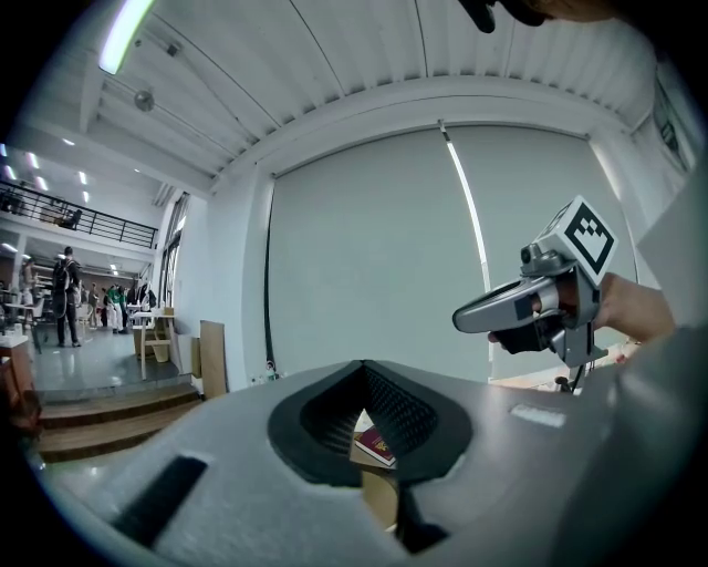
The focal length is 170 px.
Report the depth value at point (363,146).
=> 119.8 cm
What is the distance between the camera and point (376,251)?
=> 109.5 cm
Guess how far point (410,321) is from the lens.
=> 98.3 cm
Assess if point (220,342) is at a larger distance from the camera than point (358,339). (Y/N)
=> Y
